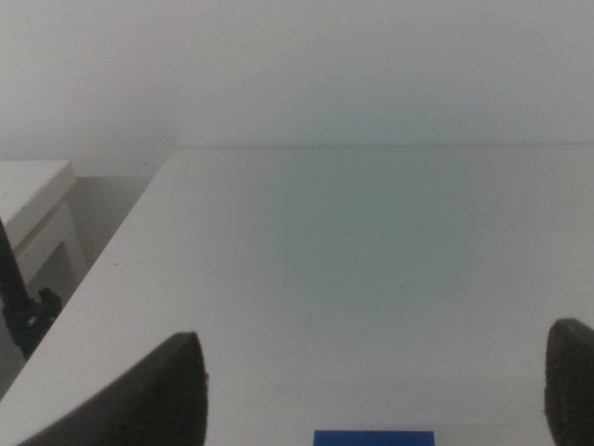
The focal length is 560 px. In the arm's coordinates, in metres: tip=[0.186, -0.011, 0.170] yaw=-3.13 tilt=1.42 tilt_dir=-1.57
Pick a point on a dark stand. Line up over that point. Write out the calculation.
Dark stand: pixel (4, 285)
Going straight down, the gripper lands: below the image
Gap right in the image ≈ -0.290 m
Gap up in the image ≈ 0.285 m
Image right, in the arm's axes = (cos(yaw), sin(yaw)) = (cos(-3.13), sin(-3.13)) = (-1.000, -0.012)
Image up, in the arm's axes = (-sin(yaw), cos(yaw)) = (0.012, -1.000)
Move = gap right · image right + gap up · image up = -0.290 · (-1.000, -0.012) + 0.285 · (0.012, -1.000) = (0.293, -0.282) m
Goal = tip + move = (0.186, -0.011) + (0.293, -0.282) = (0.479, -0.293) m
Distance to move = √(0.293² + (-0.282)²) = 0.407 m
Already lined up (within 0.02 m)? 0.407 ≥ 0.02, so no
